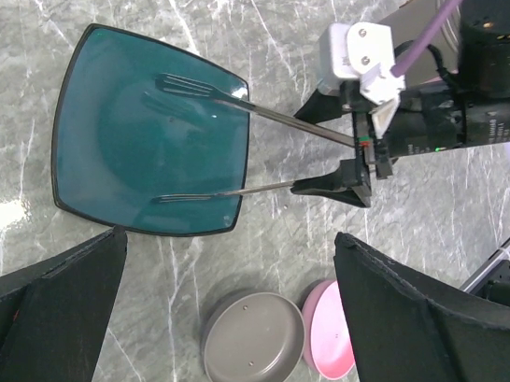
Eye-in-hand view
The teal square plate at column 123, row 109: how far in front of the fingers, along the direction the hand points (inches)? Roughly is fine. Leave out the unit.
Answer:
8
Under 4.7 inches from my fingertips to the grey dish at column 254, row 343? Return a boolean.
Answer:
False
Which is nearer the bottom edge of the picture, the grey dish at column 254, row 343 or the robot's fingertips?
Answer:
The grey dish at column 254, row 343
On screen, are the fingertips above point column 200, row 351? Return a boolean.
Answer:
True
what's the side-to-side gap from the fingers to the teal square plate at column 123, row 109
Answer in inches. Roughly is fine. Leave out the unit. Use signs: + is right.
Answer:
-4
